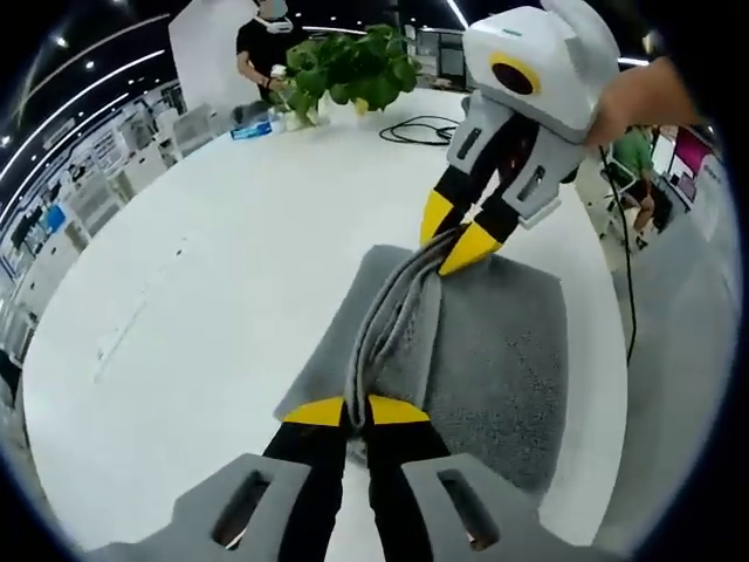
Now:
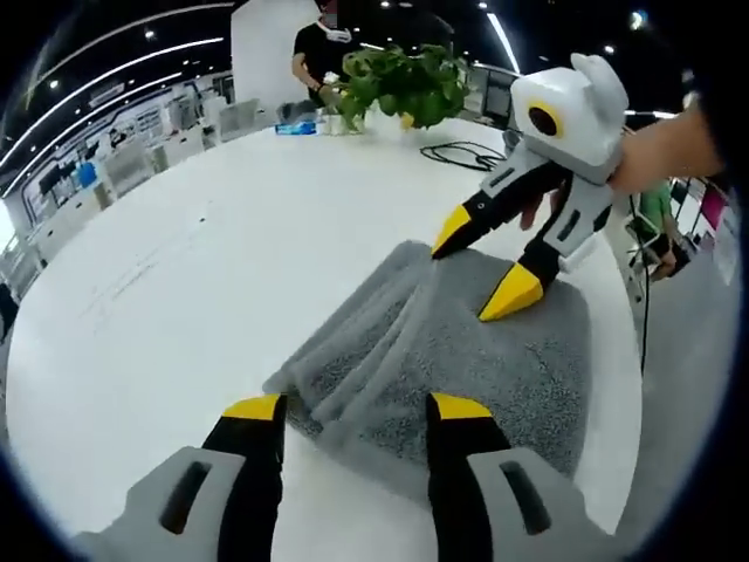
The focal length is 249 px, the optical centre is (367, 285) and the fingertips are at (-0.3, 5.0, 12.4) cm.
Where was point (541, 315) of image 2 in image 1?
[518, 306]
